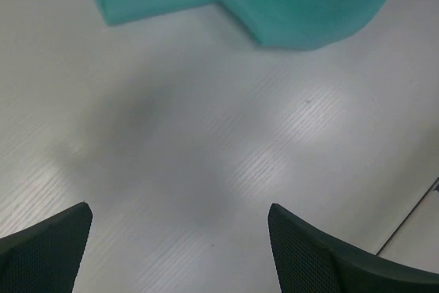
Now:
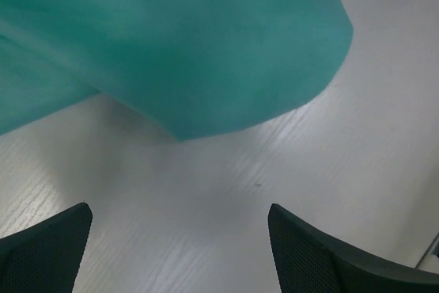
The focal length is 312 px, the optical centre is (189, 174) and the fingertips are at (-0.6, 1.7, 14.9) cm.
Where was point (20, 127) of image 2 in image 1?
[156, 17]
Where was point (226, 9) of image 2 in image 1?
out of view
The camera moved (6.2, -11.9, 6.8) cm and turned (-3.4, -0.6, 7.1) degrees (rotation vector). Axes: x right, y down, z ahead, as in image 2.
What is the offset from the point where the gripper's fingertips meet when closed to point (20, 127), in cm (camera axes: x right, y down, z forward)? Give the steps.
In image 1: (156, 17)
Lens distortion: small
Corrected for the turn = (156, 17) rotated by (3.4, 0.6, -7.1) degrees = (137, -1)
Parallax in y = -1 - 127 = -128 px
Pixels from centre = -1 - 174 = -175 px
Depth = (focal length * move down - pixels from centre * move ahead) / parallax = (312 * (-11.9) - (-175) * 6.8) / (-128) = (-3712.8 - (-1190)) / (-128) = -2522.8 / (-128) = 19.7 cm
Right of the camera = (x - centre x) * depth / focal length = (20 - 189) * 19.7 / 312 = -10.7 cm
Down from the camera = (y - centre y) * depth / focal length = (127 - 174) * 19.7 / 312 = -3.0 cm
Offset = (right, down, depth) - fingertips = (-10.7, -3.0, 19.7) - (-0.6, 1.7, 14.9) = (-10.1, -4.7, 4.8) cm
Is that point where the fingertips would close? no
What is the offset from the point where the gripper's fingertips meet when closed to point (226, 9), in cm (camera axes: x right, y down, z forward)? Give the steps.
In image 1: out of view, so can't triangulate
Estimated depth ≈ 22.1 cm
Right of the camera = (x - centre x) * depth / focal length = (226 - 189) * 22.1 / 312 = 2.6 cm
Down from the camera = (y - centre y) * depth / focal length = (9 - 174) * 22.1 / 312 = -11.7 cm
Offset = (right, down, depth) - fingertips = (2.6, -11.7, 22.1) - (-0.6, 1.7, 14.9) = (3.2, -13.4, 7.2) cm
Is that point where the fingertips would close? no
